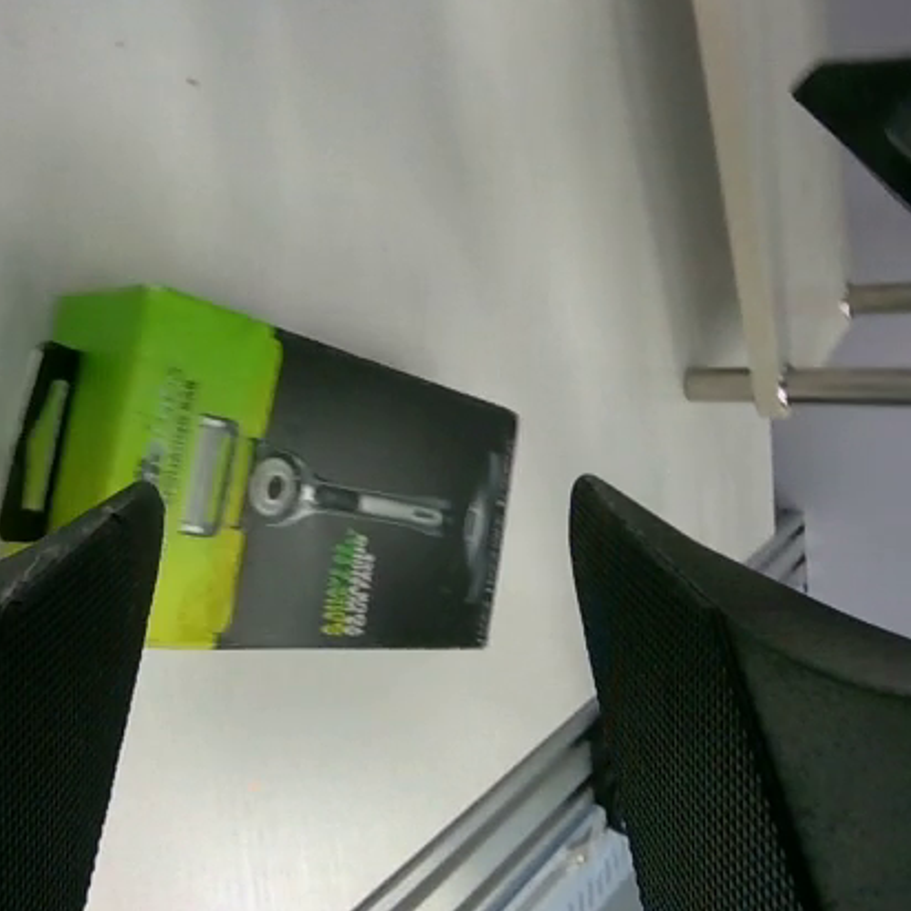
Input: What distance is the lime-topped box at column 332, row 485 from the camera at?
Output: approximately 28.2 cm
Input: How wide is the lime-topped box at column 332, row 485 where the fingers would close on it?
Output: approximately 9.5 cm
